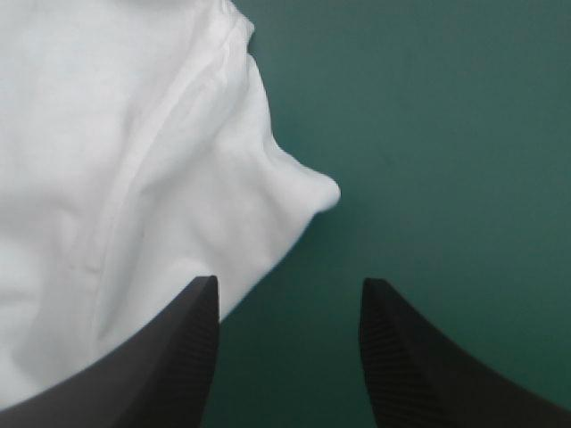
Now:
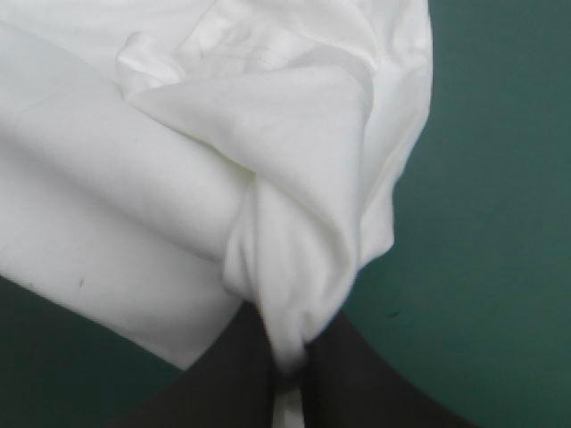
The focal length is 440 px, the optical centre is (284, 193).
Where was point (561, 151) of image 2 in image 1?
[316, 278]
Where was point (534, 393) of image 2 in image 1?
out of view
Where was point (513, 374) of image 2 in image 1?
out of view
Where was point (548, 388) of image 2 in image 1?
out of view
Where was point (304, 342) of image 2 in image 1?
moved
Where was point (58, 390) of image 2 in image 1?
out of view
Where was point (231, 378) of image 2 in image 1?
on the gripper
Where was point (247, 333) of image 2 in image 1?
on the gripper
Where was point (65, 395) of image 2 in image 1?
out of view
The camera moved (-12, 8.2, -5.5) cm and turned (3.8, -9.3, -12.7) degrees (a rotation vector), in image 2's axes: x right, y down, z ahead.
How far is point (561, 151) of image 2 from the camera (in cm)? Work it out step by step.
Match in image 1: (316, 278)
Lens distortion: small
Without the rotation = (316, 278) rotated by (-3.8, 9.3, 12.7) degrees = (366, 324)
Shift in x = 366 − 561 = -195 px
Pixels from centre = 366 − 284 = 82 px
Depth = (focal length × move right − pixels from centre × move ahead) / shift = (440 × (-12) − 82 × (-5.5)) / (-195) = (-5280 − (-451)) / (-195) = -4829 / (-195) = 24.8 cm
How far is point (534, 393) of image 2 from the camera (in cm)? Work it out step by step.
Match in image 1: out of view, so can't triangulate
Estimated depth ≈ 26.0 cm
